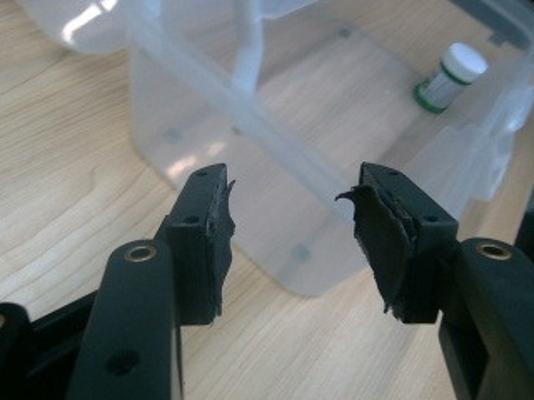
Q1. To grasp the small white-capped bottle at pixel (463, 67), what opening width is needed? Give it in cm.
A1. Approximately 3.3 cm.

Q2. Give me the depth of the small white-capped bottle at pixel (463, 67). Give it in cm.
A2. Around 32.6 cm.

